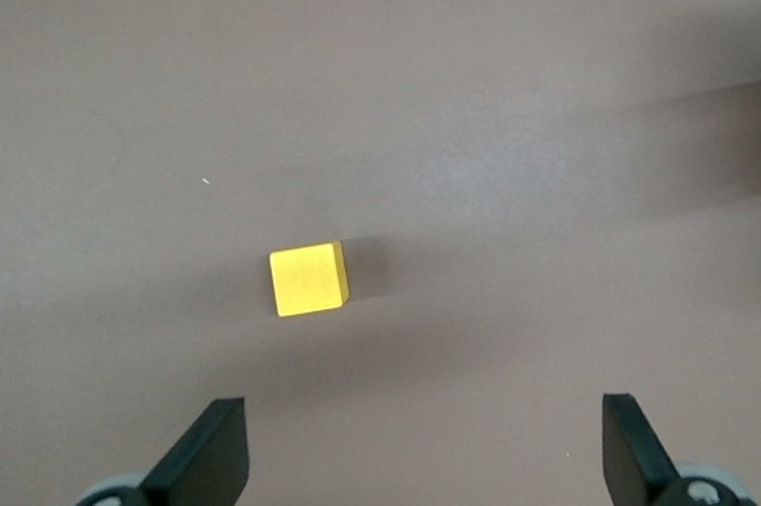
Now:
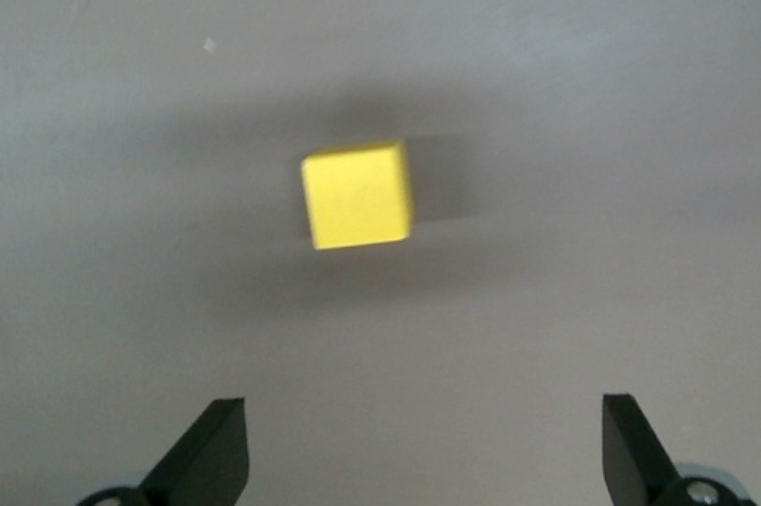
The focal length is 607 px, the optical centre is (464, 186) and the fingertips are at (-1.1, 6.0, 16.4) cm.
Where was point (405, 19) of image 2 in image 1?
[340, 158]
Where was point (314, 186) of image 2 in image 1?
[276, 272]
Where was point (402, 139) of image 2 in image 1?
[340, 240]
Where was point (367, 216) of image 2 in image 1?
[315, 291]
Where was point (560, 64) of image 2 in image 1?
[449, 183]
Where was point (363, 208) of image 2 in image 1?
[312, 285]
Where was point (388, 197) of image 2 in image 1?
[330, 276]
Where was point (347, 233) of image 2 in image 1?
[301, 304]
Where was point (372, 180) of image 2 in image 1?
[318, 264]
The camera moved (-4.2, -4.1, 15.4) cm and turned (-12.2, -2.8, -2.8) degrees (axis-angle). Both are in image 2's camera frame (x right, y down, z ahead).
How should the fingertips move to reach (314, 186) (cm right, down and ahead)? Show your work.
Same point in image 1: (276, 272)
Lens distortion: small
Corrected for the turn = (276, 272) rotated by (12.2, 2.8, 2.8) degrees = (308, 133)
Parallax in y = 133 − 186 = -53 px
Pixels from centre = 133 − 186 = -53 px
Depth = (focal length × move down − pixels from centre × move ahead) ÷ parallax = (607 × (-4.1) − (-53) × 15.4) ÷ (-53) = (-2488.7 − (-816.2)) ÷ (-53) = -1672.5 ÷ (-53) = 31.6 cm
Right of the camera = (x − centre x) × depth ÷ focal length = (314 − 464) × 31.6 ÷ 607 = -7.8 cm
Down from the camera = (y − centre y) × depth ÷ focal length = (186 − 186) × 31.6 ÷ 607 = 0.0 cm
From the fingertips = (right, down, depth) − fingertips = (-7.8, 0.0, 31.6) − (-1.1, 6.0, 16.4) = (-6.7, -6.0, 15.2) cm
Between the fingers? no
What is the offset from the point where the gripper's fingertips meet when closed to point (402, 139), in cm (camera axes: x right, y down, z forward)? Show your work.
Same point in image 1: (340, 240)
Lens distortion: small
Corrected for the turn = (340, 240) rotated by (12.2, 2.8, 2.8) degrees = (371, 105)
Parallax in y = 105 − 139 = -34 px
Pixels from centre = 105 − 186 = -81 px
Depth = (focal length × move down − pixels from centre × move ahead) ÷ parallax = (607 × (-4.1) − (-81) × 15.4) ÷ (-34) = (-2488.7 − (-1247.4)) ÷ (-34) = -1241.3 ÷ (-34) = 36.5 cm
Right of the camera = (x − centre x) × depth ÷ focal length = (402 − 464) × 36.5 ÷ 607 = -3.7 cm
Down from the camera = (y − centre y) × depth ÷ focal length = (139 − 186) × 36.5 ÷ 607 = -2.8 cm
From the fingertips = (right, down, depth) − fingertips = (-3.7, -2.8, 36.5) − (-1.1, 6.0, 16.4) = (-2.6, -8.8, 20.1) cm
Between the fingers? no
